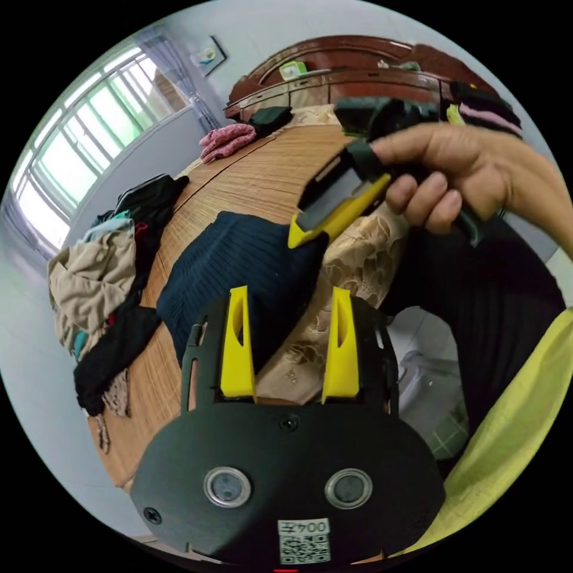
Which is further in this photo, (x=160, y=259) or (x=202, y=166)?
(x=202, y=166)

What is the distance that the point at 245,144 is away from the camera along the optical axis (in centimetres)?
89.7

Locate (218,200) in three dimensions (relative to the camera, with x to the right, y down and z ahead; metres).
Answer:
(-0.275, -0.363, 0.582)

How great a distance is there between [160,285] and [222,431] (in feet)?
1.956

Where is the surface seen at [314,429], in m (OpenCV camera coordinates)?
(0.009, 0.045, 0.044)

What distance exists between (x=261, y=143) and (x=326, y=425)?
1.257 metres

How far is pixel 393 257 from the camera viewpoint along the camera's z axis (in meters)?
0.337

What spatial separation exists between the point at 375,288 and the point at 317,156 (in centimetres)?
54.2

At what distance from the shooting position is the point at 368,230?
0.305 meters

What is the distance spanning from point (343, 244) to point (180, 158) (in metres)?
2.601

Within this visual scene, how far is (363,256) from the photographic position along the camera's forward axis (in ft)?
0.979

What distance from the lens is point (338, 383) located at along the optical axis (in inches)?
2.53

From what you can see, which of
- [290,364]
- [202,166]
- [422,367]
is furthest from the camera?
[202,166]

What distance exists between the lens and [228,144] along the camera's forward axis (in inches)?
32.79

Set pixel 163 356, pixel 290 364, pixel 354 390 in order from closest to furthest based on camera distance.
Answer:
1. pixel 354 390
2. pixel 290 364
3. pixel 163 356

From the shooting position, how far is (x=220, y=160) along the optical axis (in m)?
0.917

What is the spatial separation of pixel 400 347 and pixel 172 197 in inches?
59.48

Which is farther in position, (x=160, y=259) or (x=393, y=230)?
(x=160, y=259)

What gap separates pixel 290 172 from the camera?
19.69 inches

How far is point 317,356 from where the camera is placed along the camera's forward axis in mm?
291

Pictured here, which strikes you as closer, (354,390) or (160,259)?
(354,390)

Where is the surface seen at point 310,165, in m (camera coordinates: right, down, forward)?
(0.079, -0.440, 0.488)

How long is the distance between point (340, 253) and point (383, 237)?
11.3cm
